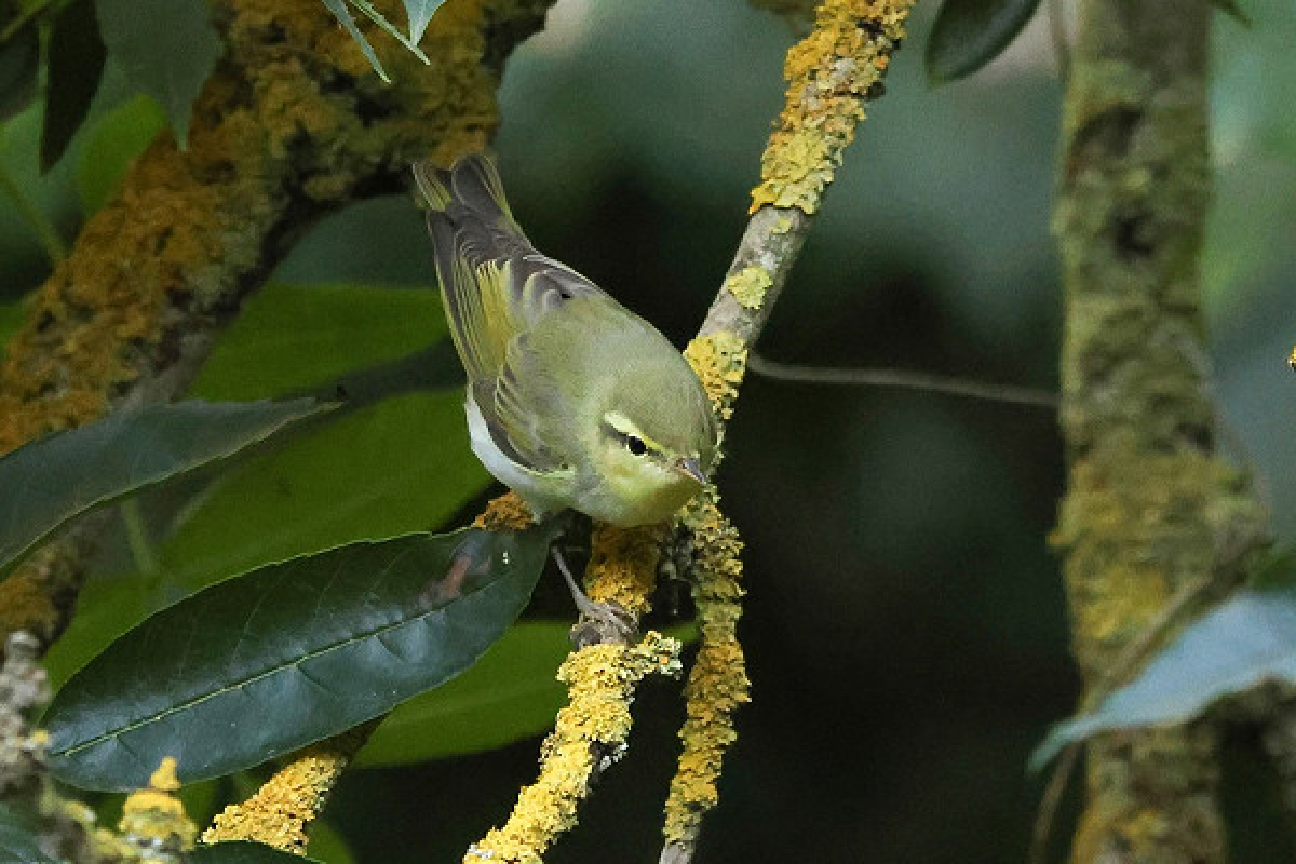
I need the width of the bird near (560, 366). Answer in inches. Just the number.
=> 1.8
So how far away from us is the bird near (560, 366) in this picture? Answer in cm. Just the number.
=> 54.6
